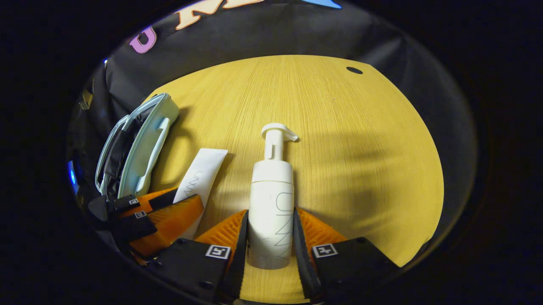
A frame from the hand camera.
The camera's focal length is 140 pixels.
- Give me the range from the camera to the surface at (176, 131).
- Looking through the camera, the surface at (176, 131) is about 24.2 centimeters away.
- Find the depth of the surface at (202, 190).
- The distance between the lens and the surface at (202, 190) is 15.3 centimeters.
- Depth comparison between the surface at (247, 174) and the surface at (172, 159): which is farther?
- Of the pair the surface at (247, 174) and the surface at (172, 159), the one farther out is the surface at (172, 159).
